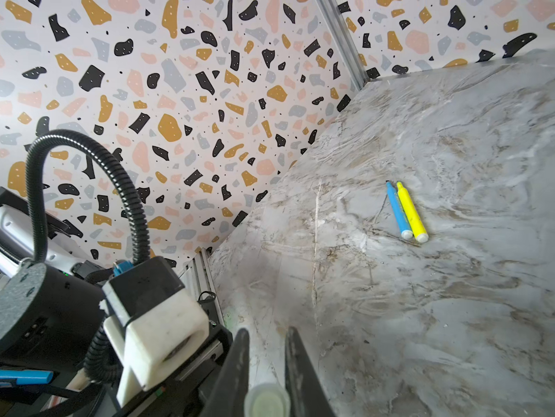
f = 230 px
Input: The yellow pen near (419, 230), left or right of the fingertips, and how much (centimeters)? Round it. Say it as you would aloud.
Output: twenty-two centimetres to the right
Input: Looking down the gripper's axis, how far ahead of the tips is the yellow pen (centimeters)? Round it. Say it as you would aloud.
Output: twenty-one centimetres
